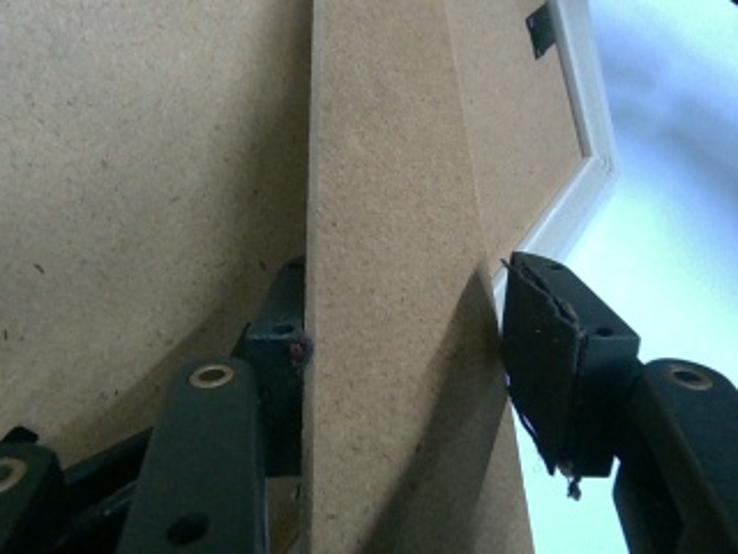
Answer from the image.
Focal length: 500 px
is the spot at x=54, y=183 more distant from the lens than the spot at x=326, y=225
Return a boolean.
True

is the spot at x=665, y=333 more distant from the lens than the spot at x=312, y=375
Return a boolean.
True

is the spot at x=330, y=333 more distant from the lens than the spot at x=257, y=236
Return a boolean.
False

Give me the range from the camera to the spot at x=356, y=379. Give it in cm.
7.6

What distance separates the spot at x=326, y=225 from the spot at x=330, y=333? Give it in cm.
1.8

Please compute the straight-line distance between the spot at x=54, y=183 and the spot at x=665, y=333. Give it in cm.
22.9

